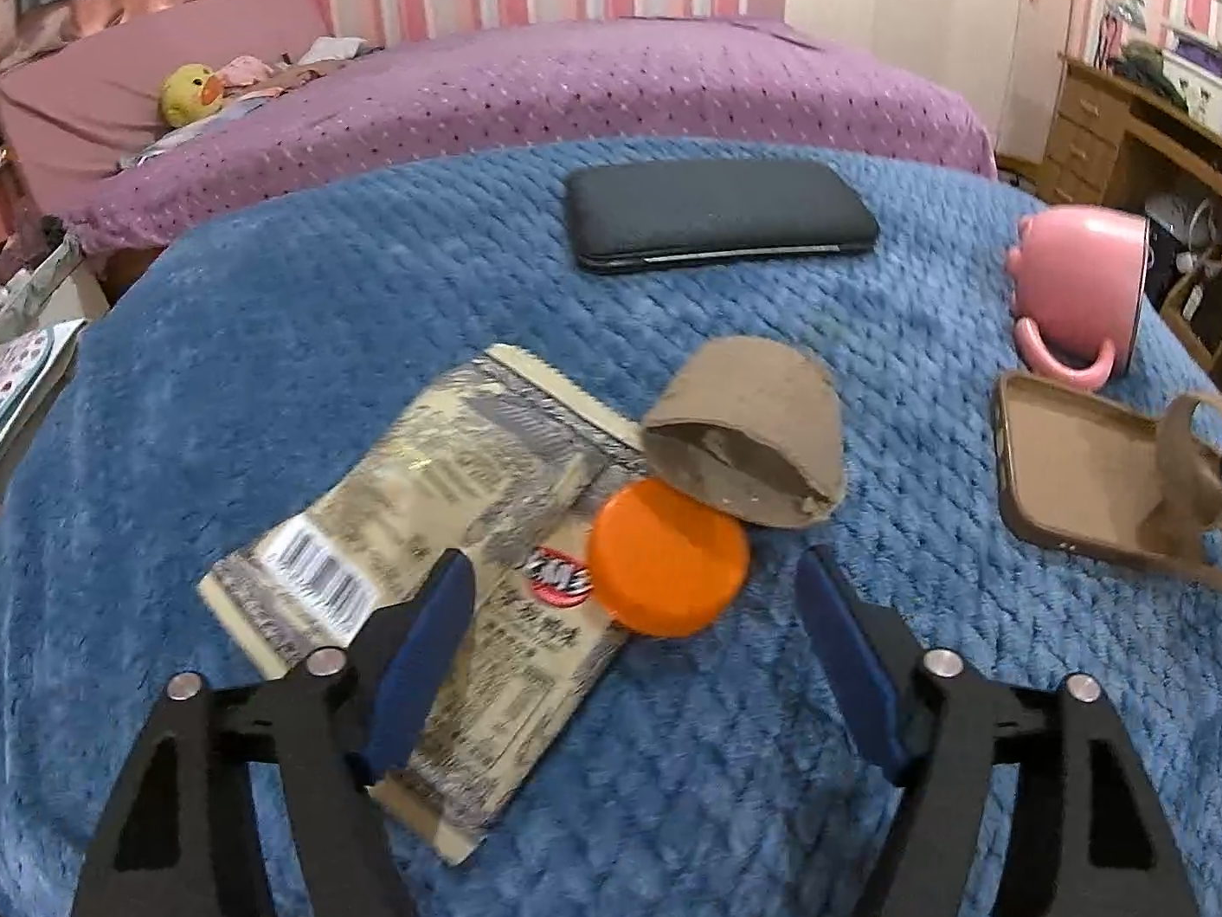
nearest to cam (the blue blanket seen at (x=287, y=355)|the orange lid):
The orange lid
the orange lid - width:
3.7 centimetres
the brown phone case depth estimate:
14.4 centimetres
